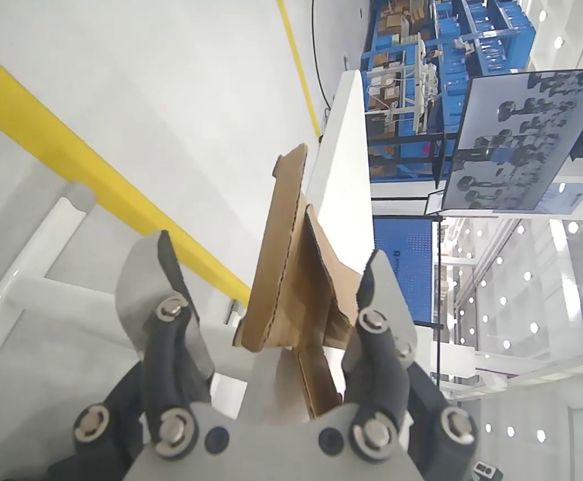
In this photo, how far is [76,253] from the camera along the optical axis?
21.79 inches

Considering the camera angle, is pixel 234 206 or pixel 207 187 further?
pixel 234 206

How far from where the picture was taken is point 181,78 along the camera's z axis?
2.767 feet

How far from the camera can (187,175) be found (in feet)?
2.898

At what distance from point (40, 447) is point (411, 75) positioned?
372.1 cm

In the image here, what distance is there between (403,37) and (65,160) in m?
5.013

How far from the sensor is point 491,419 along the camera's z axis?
5.105 meters

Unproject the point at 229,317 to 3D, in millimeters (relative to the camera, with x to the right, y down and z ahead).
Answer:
(-261, 326, 1114)

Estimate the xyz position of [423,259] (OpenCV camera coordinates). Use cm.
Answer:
(176.0, 24.7, 363.2)

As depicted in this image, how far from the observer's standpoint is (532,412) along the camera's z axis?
4459 millimetres

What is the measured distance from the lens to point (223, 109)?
1.052 meters

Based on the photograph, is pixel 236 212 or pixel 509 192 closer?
pixel 236 212

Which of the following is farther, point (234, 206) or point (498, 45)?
point (498, 45)

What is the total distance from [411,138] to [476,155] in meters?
0.535

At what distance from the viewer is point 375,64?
3779 millimetres

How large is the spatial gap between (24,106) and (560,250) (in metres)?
6.201

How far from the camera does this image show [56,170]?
0.521 m
